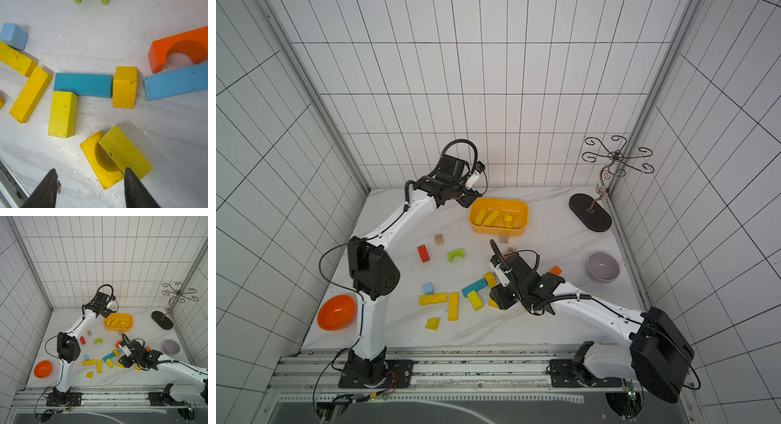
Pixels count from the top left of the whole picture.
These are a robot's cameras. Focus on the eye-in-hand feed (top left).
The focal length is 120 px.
[INFO] width of the cube near (124,87) in scene: 3 cm
[INFO] point-to-point distance the yellow arch near (95,159)–the light blue bar near (186,80): 14 cm
[INFO] the yellow arch near (95,159) distance to camera: 15 cm
